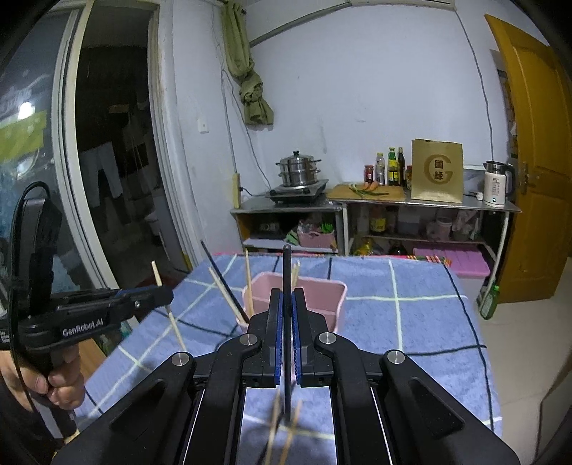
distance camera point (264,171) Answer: I'd estimate 1776mm.
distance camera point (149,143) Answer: I'd estimate 2294mm.
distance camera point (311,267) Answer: I'd estimate 596mm.
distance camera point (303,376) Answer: I'd estimate 65mm.
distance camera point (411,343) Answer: I'd estimate 312mm.
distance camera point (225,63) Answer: I'd estimate 1165mm.
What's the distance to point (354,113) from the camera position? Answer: Close to 1295mm.
